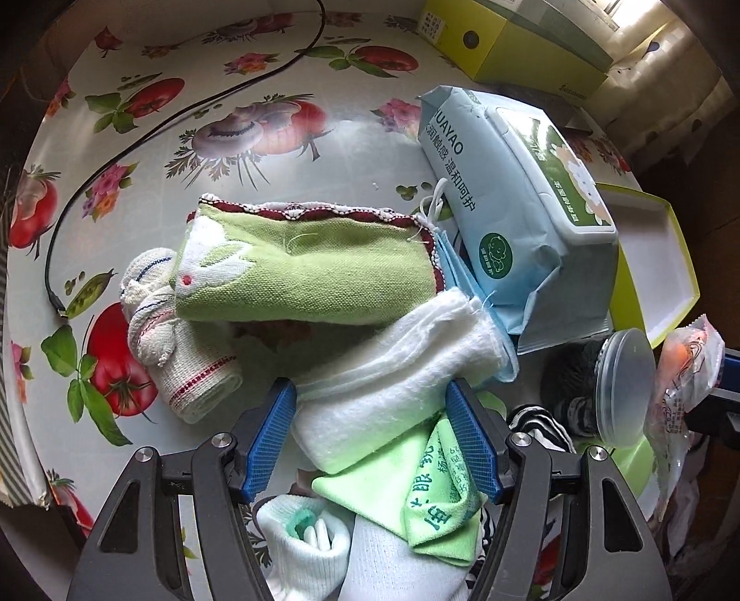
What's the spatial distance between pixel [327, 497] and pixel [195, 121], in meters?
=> about 0.265 m
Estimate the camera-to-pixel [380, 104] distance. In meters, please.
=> about 0.188 m
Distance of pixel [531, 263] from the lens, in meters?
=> about 0.118 m
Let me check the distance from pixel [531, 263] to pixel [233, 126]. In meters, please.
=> about 0.215 m
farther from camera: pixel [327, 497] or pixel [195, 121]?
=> pixel [195, 121]
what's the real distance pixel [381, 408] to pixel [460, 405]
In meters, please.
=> about 0.031 m
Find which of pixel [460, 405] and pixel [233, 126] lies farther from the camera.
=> pixel [233, 126]
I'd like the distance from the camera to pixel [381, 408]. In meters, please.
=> about 0.108 m
